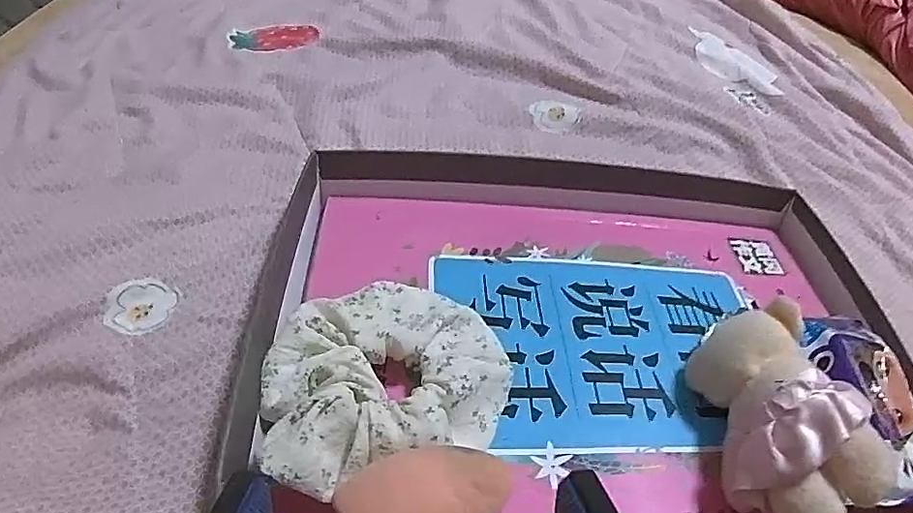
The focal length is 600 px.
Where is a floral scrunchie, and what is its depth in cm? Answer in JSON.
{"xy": [367, 398], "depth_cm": 20.4}
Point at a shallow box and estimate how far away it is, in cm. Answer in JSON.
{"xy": [319, 180], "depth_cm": 31.6}
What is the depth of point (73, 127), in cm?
35.2
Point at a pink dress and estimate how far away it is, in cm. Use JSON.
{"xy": [783, 417], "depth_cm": 18.4}
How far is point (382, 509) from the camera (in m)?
0.163
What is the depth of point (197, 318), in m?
0.260
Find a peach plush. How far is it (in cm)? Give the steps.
Position in the image: (425, 509)
Edges: (332, 505), (503, 509)
Apparent span = √((503 - 332)² + (509 - 505)²) = 171 px
True span ≈ 5.1 cm
Depth = focal length · true span / apparent span = 600 · 5.1 / 171 = 17.9 cm
